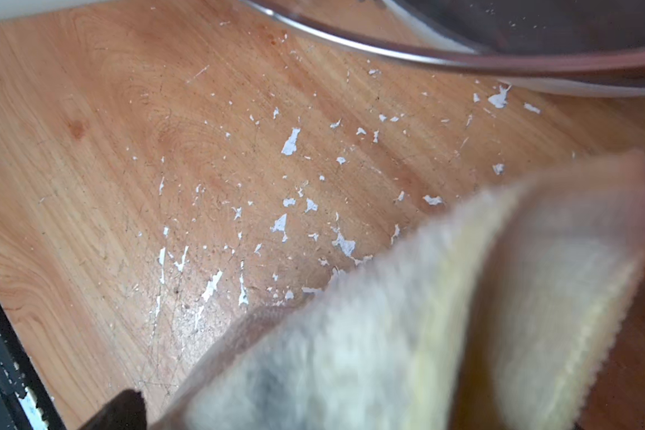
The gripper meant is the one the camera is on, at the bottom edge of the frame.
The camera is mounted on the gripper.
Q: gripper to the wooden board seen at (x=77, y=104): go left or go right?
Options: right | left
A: left
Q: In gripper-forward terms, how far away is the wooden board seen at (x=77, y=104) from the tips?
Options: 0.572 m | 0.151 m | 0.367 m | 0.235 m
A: 0.235 m
